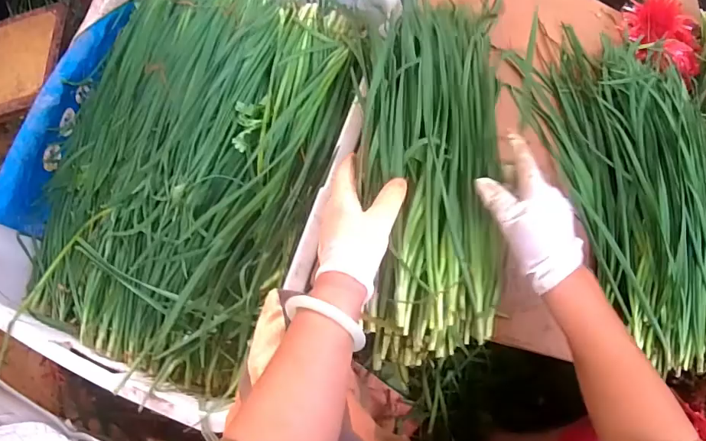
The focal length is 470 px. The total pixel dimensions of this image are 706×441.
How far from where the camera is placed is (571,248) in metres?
0.402

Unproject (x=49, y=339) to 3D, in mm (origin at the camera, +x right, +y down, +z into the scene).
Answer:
(-379, 146, 483)

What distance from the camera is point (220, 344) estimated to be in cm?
57.8

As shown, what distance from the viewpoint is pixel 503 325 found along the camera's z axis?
48.6 centimetres

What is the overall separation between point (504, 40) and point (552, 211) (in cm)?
29.7

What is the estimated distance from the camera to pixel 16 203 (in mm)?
529

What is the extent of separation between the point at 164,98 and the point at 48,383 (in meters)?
0.596

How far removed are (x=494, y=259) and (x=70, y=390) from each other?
79.9cm

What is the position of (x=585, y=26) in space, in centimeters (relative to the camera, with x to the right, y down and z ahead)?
(36.1, -30.7, 62.5)

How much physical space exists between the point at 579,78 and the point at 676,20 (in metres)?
0.236

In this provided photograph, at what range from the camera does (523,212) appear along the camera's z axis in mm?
399

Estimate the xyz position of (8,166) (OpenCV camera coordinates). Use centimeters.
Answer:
(-47.1, -7.4, 51.3)

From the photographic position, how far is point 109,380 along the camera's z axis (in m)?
0.458

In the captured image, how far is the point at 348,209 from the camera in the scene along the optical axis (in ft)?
1.400

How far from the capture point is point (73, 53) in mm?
573

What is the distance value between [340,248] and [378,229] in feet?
0.130

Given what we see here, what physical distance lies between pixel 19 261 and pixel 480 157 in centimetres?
64.2

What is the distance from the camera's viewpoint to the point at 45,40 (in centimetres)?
67.5
